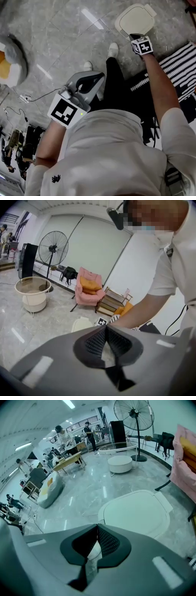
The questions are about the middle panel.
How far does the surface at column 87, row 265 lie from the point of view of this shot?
161.2 centimetres.
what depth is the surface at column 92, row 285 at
123.8 centimetres.
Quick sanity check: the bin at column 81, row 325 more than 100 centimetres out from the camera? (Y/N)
N.
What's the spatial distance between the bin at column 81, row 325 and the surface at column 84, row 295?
61.3 centimetres.
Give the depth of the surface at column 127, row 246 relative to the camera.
114.4 centimetres.
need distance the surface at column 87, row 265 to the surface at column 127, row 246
128.1 centimetres.
